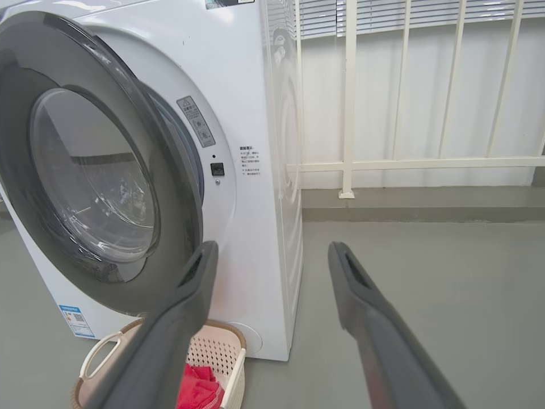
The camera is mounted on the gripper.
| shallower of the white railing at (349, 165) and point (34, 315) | point (34, 315) |
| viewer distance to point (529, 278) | 0.82 metres |
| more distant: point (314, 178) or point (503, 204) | point (314, 178) |
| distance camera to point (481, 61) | 1.20 metres |
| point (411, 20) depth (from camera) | 1.17 metres |
